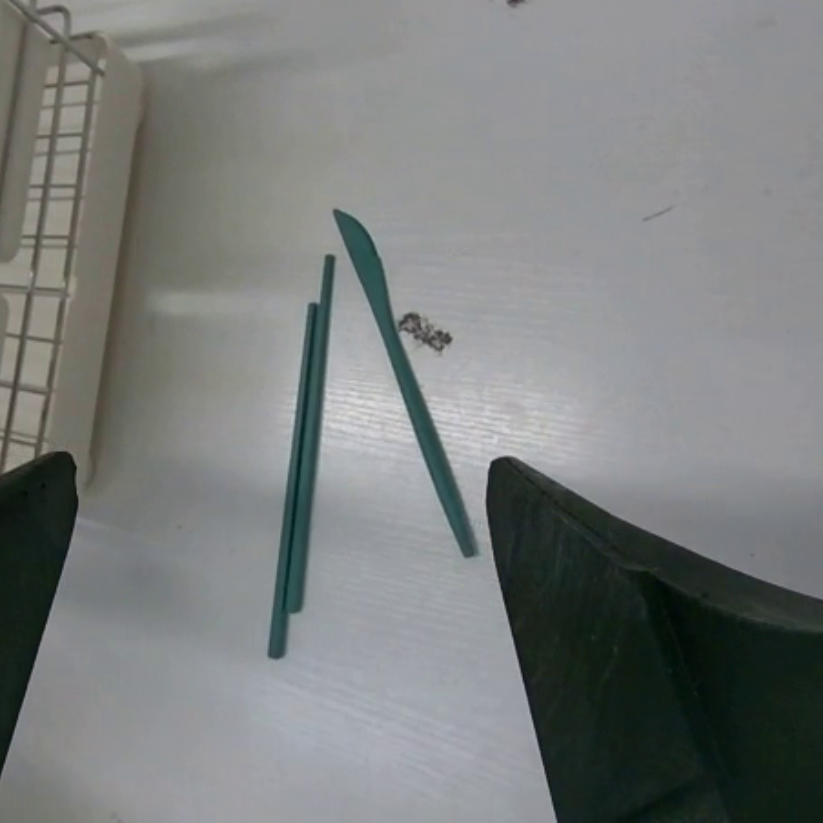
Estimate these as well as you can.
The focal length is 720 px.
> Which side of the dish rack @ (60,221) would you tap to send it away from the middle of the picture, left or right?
right
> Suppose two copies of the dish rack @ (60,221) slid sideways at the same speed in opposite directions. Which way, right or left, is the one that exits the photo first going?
left
